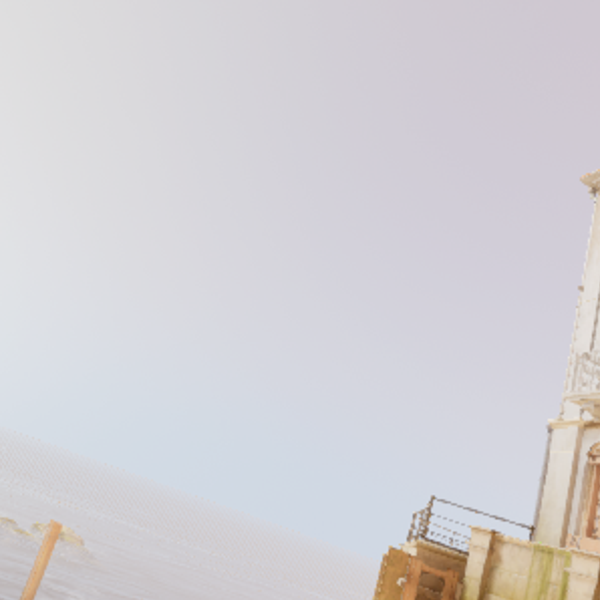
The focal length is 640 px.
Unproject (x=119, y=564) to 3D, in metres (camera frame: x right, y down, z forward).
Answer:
(-16.86, 24.24, 56.96)

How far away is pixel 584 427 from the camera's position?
66.6ft

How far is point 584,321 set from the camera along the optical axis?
861 inches

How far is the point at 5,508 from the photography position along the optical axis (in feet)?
211

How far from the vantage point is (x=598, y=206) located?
2337 cm

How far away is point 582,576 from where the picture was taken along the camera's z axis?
12283 mm

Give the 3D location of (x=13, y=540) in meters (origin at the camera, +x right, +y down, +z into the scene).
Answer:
(-21.81, 18.24, 45.31)

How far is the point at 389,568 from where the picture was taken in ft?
53.2

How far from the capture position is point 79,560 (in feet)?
160

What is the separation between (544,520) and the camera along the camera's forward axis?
20034mm

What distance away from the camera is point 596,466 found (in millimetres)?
19487
